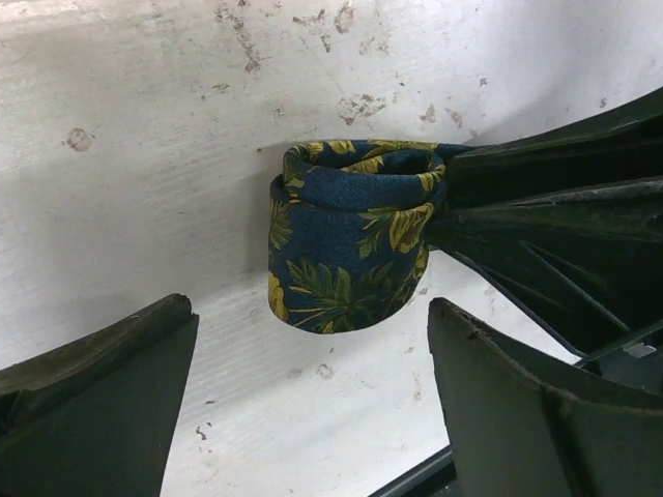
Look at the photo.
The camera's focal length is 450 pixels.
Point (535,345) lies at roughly 0.30 m from the camera.
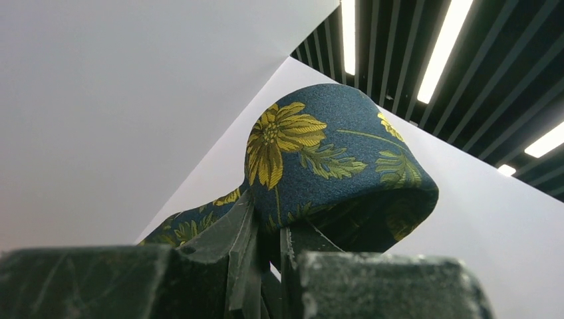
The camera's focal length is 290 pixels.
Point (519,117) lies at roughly 1.95 m from the camera.
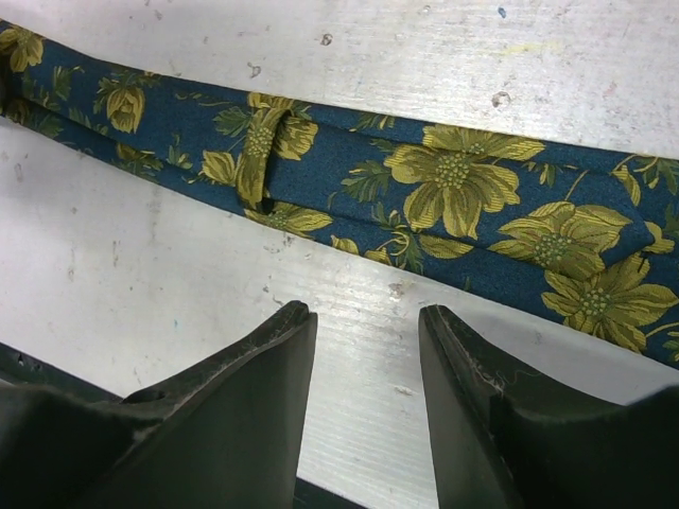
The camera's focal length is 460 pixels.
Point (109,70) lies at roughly 0.23 m from the camera.
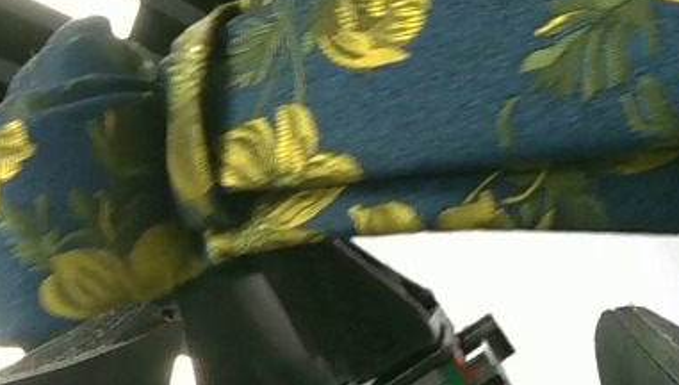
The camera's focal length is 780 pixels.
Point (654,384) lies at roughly 0.11 m from the camera.
